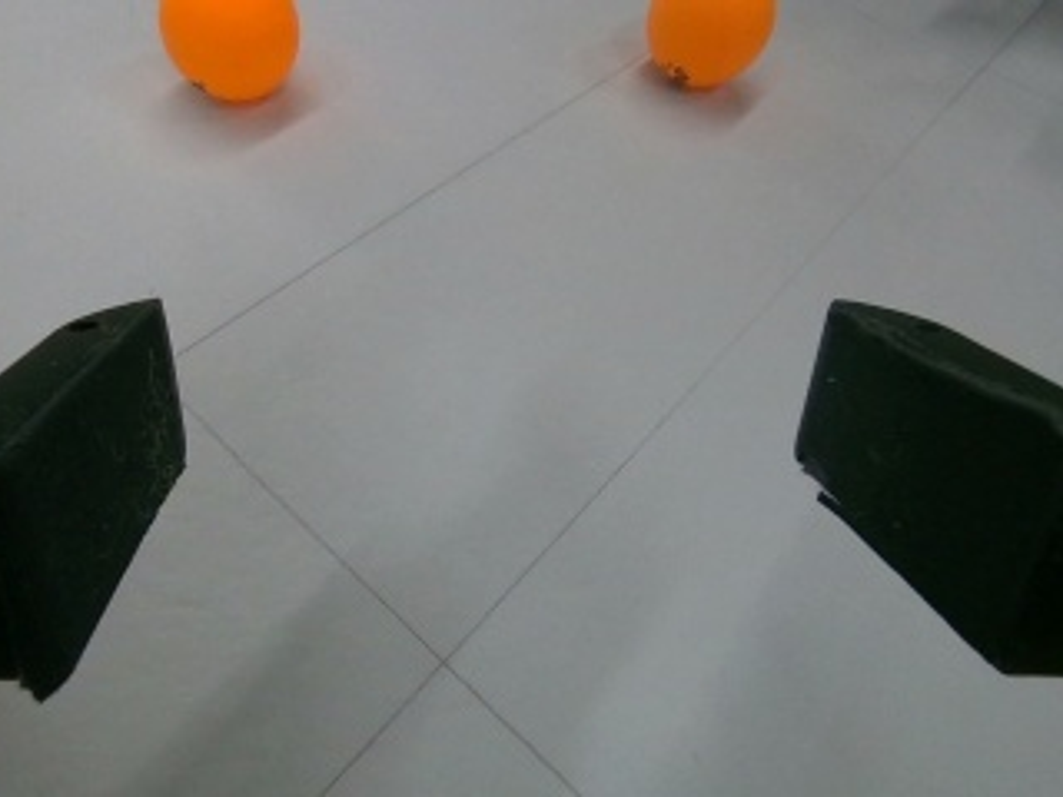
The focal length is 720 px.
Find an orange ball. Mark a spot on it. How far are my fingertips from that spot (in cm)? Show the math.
Where the fingertips would meet: pixel (476, 367), depth ≈ 10.8 cm
Orange ball: pixel (227, 38), depth ≈ 20.0 cm
Ahead = object depth - fingertip depth = 20.0 - 10.8 = 9.2 cm
Right of the fingertips ≈ -6.5 cm
Down from the fingertips ≈ -9.6 cm
Total distance = √(ahead² + right² + down²) = √(9.2² + (-6.5)² + (-9.6)²) = 14.8 cm
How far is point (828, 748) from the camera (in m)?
0.13
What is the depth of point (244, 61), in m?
0.20
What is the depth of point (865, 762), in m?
0.13
